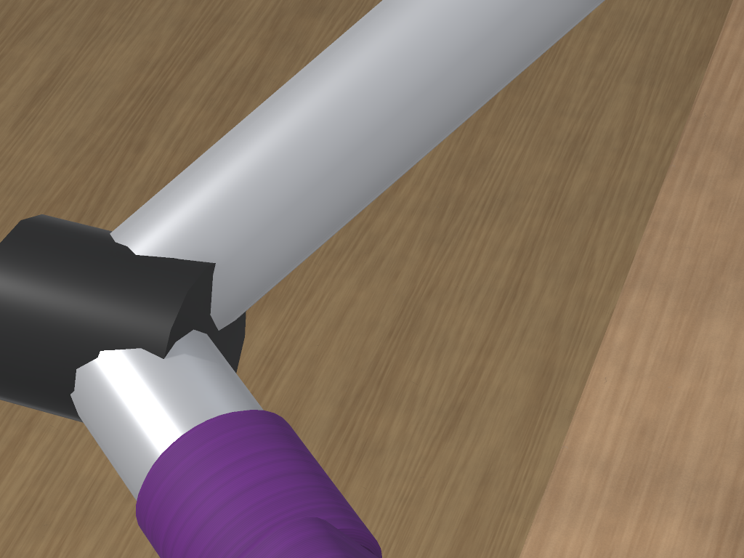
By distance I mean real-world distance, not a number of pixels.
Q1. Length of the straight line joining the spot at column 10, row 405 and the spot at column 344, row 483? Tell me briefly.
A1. Just about 1.2 feet.

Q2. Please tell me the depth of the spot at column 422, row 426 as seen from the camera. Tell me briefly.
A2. It's about 8.2 feet away.

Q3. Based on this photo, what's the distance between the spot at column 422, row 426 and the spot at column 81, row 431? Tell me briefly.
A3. It comes to 1.1 feet.

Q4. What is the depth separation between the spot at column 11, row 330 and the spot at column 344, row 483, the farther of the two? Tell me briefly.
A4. I'd say 5.4 feet.

